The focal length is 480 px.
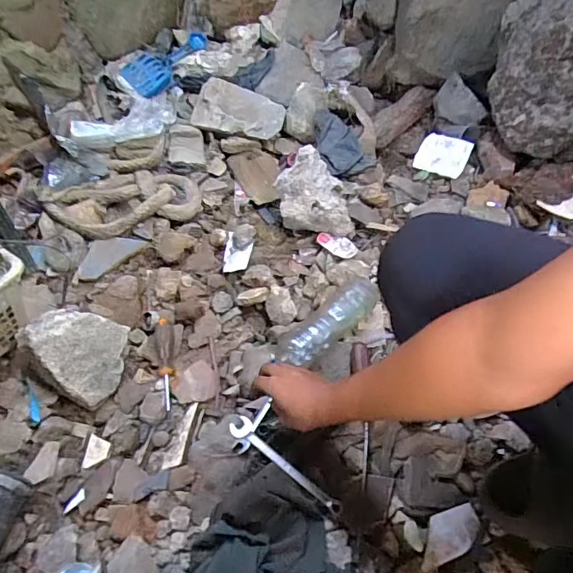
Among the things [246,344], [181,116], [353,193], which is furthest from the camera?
[181,116]

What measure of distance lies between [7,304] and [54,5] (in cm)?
61.9

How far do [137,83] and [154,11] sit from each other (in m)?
0.190

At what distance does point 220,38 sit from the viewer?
3.690 feet

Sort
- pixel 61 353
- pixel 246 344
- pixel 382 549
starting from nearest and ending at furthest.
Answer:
pixel 382 549, pixel 61 353, pixel 246 344

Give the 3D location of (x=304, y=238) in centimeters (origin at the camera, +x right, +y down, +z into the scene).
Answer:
(3.4, -9.3, 92.0)

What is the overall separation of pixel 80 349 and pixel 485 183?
2.600 ft

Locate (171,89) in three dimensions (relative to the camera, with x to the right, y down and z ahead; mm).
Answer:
(-257, -444, 1068)

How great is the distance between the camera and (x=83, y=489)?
672mm

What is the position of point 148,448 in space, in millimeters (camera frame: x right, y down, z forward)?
(-204, 241, 706)

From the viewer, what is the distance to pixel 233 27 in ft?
3.668

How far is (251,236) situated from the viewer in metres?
0.907

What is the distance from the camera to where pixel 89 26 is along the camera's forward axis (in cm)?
98.9

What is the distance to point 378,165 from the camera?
975mm

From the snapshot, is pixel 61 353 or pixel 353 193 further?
pixel 353 193

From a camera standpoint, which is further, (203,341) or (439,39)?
(439,39)

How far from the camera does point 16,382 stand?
74.9 cm

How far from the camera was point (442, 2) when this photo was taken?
0.914 m

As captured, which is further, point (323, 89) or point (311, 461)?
point (323, 89)

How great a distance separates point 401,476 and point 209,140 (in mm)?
744

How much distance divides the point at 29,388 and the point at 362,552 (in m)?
0.549

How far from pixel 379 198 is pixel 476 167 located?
0.692ft

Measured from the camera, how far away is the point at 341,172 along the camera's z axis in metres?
0.954
